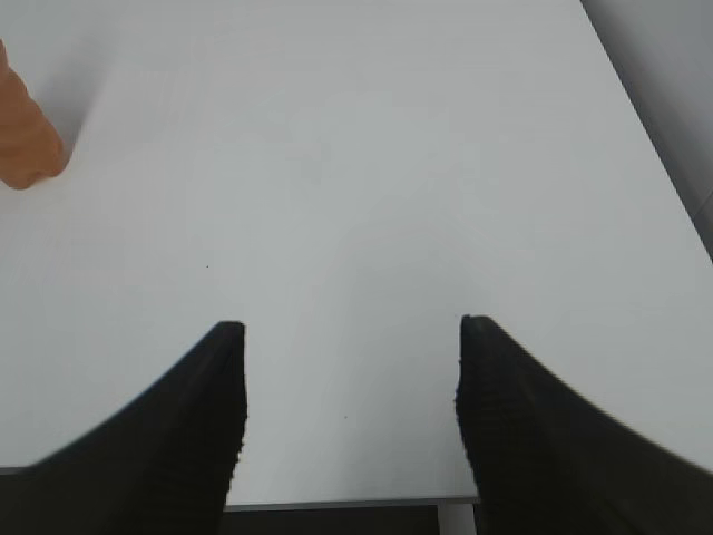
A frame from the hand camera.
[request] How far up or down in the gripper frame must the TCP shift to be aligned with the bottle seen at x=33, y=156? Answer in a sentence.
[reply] The up/down move of the end effector in its own frame that lines it up with the bottle seen at x=33, y=156 is 4.0 centimeters down.
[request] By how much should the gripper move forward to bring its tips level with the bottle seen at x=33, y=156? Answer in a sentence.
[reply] In the gripper's forward direction, the gap from the tips to the bottle seen at x=33, y=156 measures 32.6 centimeters.
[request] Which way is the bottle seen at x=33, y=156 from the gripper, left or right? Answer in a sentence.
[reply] The lateral correction needed for the bottle seen at x=33, y=156 is to the left.
